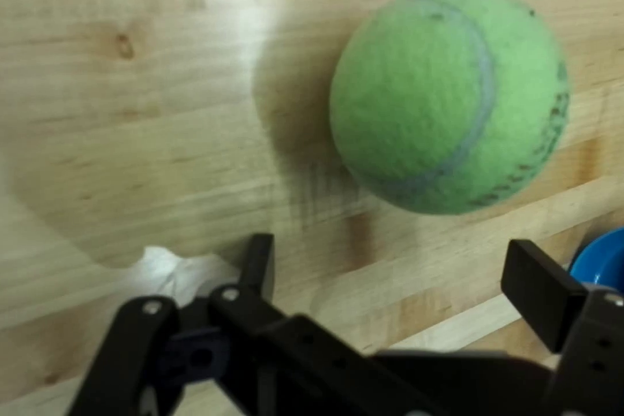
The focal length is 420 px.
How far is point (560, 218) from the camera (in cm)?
23.3
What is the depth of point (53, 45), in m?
0.109
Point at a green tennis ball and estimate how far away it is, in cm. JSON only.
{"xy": [449, 107], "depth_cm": 9.3}
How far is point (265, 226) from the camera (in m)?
0.156
